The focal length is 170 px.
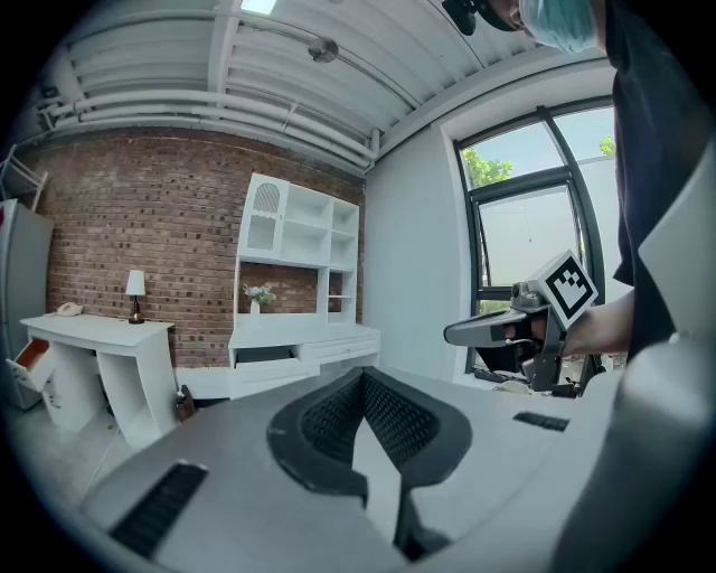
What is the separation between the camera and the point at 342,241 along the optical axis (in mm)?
1727

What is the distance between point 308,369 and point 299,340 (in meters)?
0.285

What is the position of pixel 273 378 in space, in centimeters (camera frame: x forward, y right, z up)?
(59.8, -35.7, -38.4)

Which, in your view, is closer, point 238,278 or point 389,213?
point 238,278

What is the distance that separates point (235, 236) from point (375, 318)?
5.225 ft

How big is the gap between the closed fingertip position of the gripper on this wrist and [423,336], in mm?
1395

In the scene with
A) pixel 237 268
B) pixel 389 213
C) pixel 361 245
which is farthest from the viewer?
pixel 361 245

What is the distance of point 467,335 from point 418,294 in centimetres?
129.2

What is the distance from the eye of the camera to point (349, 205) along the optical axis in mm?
1585

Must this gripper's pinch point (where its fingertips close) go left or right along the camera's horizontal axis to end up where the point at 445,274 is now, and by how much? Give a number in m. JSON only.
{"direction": "right", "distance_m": 0.652}

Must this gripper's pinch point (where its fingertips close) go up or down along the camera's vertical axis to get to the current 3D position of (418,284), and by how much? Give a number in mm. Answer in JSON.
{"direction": "up", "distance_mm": 59}

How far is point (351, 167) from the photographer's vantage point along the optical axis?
1.813 meters

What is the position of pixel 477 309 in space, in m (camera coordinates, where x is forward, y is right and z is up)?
(1.207, 0.945, -0.195)

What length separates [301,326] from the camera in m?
1.330

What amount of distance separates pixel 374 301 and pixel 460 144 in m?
1.935

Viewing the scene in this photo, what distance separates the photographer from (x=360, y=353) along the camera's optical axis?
46.49 inches

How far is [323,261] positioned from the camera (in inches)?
58.32

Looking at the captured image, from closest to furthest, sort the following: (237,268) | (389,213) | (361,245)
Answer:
(237,268), (389,213), (361,245)

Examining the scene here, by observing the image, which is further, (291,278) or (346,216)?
(346,216)

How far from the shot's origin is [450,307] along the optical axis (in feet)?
3.878

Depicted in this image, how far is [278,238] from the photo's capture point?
1.176m

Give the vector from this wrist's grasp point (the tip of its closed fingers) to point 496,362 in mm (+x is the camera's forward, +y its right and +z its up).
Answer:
(78, 183, -54)

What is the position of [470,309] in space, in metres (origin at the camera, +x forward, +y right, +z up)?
(1.227, 0.892, -0.195)

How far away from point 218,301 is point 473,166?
8.558 ft

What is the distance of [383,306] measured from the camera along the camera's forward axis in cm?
175.0

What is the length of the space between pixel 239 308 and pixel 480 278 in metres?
2.043

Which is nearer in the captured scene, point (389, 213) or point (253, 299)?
point (253, 299)
